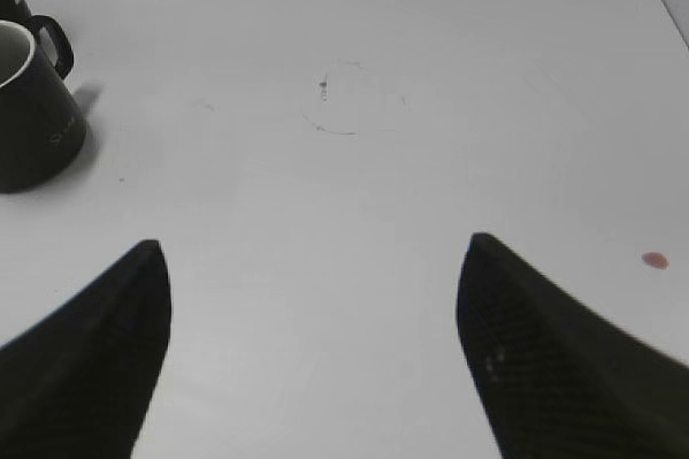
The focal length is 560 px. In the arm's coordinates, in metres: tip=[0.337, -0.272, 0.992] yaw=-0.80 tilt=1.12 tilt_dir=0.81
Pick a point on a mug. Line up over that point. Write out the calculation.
Mug: at (8, 106)
Where the gripper would land: below the picture
Gap right in the picture ≈ -0.195 m
Gap up in the picture ≈ 0.197 m
Picture right, in the arm's axes = (cos(yaw), sin(yaw)) = (cos(-0.80), sin(-0.80)) = (0.697, -0.717)
Picture up, in the arm's axes = (-sin(yaw), cos(yaw)) = (0.717, 0.697)
Move = gap right × picture right + gap up × picture up = -0.195 × (0.697, -0.717) + 0.197 × (0.717, 0.697) = (0.005, 0.277) m
Target = tip + move = (0.337, -0.272) + (0.005, 0.277) = (0.342, 0.005) m
Distance to move = √(0.005² + 0.277²) = 0.277 m
Lined up to begin with (within 0.02 m)? 0.277 ≥ 0.02, so no
